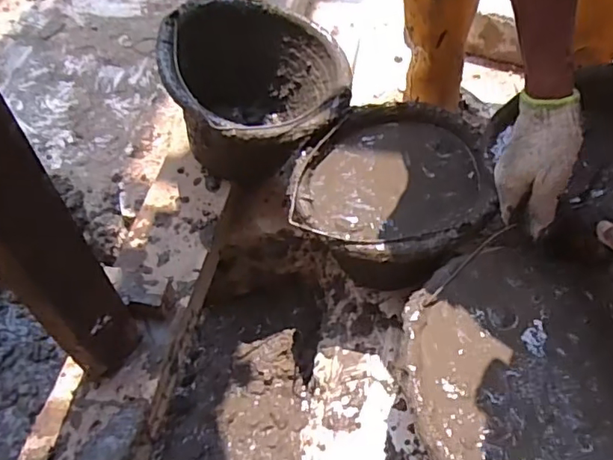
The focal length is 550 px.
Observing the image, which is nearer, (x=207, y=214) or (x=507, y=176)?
(x=507, y=176)

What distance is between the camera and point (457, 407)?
0.484 metres

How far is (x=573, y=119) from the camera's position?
0.495 m

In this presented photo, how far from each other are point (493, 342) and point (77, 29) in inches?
39.50

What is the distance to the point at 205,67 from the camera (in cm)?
78.4

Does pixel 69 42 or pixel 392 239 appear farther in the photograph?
pixel 69 42

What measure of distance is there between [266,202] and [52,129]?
399 mm

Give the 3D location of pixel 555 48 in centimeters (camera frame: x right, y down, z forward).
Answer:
(22.5, -16.4, 49.1)

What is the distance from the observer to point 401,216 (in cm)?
65.0

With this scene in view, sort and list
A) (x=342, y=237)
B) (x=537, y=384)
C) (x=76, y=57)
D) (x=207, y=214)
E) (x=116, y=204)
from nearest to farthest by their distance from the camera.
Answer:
(x=537, y=384)
(x=342, y=237)
(x=207, y=214)
(x=116, y=204)
(x=76, y=57)

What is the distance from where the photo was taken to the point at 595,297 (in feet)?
1.768

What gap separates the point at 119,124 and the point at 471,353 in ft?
2.351

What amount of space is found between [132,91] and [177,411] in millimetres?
566

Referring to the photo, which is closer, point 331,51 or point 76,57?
point 331,51

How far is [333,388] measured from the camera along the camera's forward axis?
67.2 centimetres

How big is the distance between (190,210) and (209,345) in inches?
8.98

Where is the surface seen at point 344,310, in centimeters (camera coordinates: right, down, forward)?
(5.2, 10.9, 74.0)

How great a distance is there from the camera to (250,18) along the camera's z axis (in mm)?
788

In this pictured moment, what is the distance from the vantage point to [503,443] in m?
0.461

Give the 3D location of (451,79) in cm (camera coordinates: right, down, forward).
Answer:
(22.6, -23.2, 84.7)

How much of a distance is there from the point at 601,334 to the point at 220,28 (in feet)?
2.010

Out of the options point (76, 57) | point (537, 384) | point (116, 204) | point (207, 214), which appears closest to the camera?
point (537, 384)

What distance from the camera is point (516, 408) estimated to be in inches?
18.96
